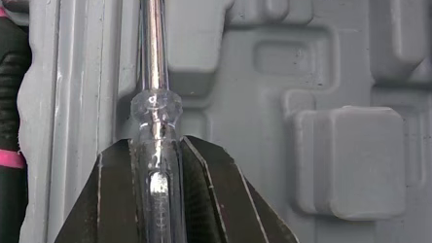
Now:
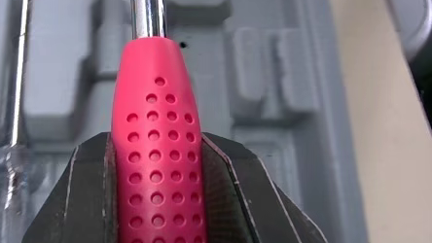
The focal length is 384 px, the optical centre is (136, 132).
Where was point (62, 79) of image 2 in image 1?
[207, 29]
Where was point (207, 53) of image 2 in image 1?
[351, 4]
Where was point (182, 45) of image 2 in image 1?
out of view
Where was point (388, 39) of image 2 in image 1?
out of view
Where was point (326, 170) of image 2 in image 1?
out of view
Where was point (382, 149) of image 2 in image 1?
out of view
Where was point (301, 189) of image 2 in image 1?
out of view
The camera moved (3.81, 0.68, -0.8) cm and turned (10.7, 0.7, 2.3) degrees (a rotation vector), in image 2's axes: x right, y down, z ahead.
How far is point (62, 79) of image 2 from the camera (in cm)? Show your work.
Same point in image 1: (207, 29)
Lens distortion: small
With the camera's turn undone = (207, 29) rotated by (-10.7, -0.7, -2.3) degrees = (197, 101)
Disparity in x = 197 - 62 = 135 px
Pixels from centre = 197 - 136 = 61 px
Depth = (focal length × move right - pixels from centre × move ahead) / disparity = (384 × 3.81 - 61 × (-0.8)) / 135 = (1463.04 - (-48.8)) / 135 = 1511.84 / 135 = 11.2 cm
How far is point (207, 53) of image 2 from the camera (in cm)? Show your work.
Same point in image 1: (351, 4)
Lens distortion: small
With the camera's turn undone = (351, 4) rotated by (-10.7, -0.7, -2.3) degrees = (332, 73)
Disparity in x = 332 - 207 = 125 px
Pixels from centre = 332 - 136 = 196 px
Depth = (focal length × move right - pixels from centre × move ahead) / disparity = (384 × 3.81 - 196 × (-0.8)) / 125 = (1463.04 - (-156.8)) / 125 = 1619.84 / 125 = 13.0 cm
